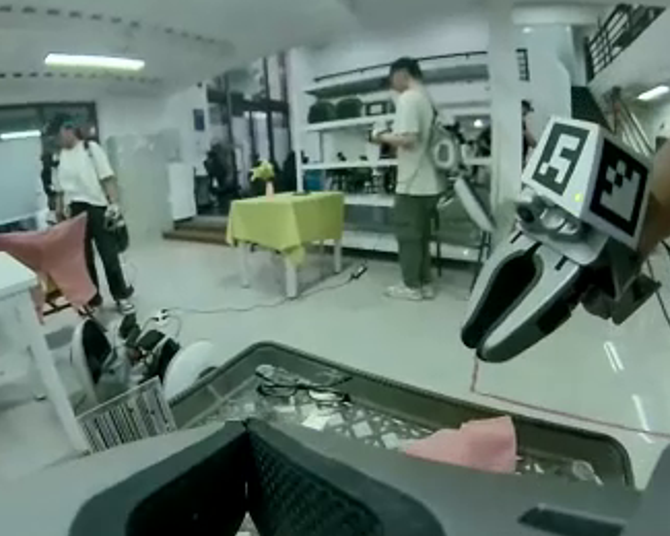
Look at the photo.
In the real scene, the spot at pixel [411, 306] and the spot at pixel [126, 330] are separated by one hundred eighty-six centimetres, point to point.
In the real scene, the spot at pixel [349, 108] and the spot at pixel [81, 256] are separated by two hundred eighty-five centimetres, point to point.
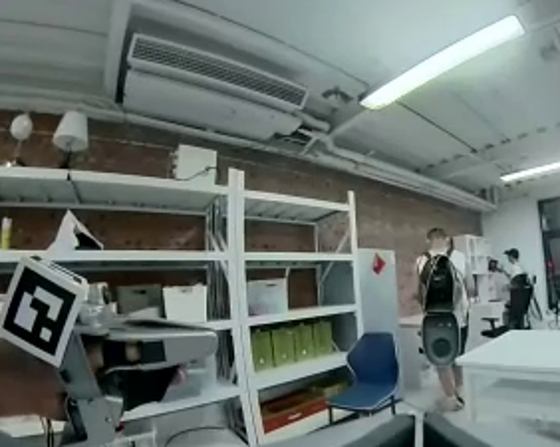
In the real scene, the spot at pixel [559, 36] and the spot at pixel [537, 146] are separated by one hundred sixty-seven centimetres, point to point.
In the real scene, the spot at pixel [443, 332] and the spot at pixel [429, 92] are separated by two hundred thirteen centimetres, point to point.
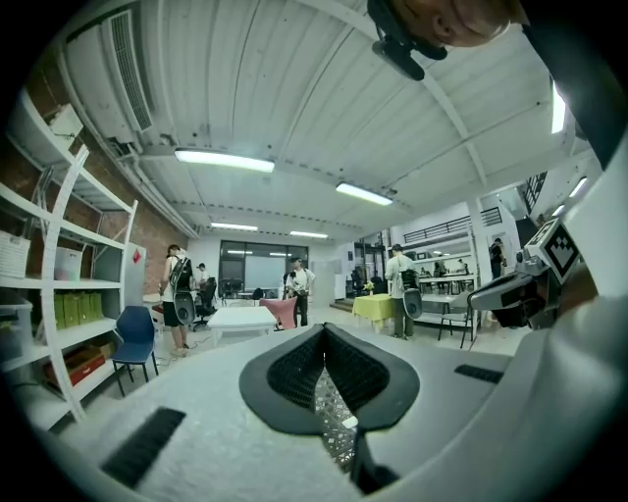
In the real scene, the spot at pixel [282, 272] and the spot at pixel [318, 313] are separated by two hundred three centimetres, point to point.
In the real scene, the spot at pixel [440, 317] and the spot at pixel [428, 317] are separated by twenty-five centimetres, point to point.
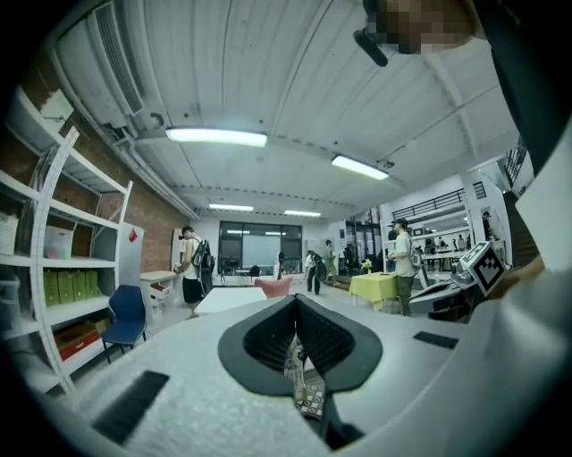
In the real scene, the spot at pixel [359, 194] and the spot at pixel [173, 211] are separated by five hundred thirty-three centimetres, point to point.
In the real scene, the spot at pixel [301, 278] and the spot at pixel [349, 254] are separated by two hundred twenty-two centimetres, point to point.
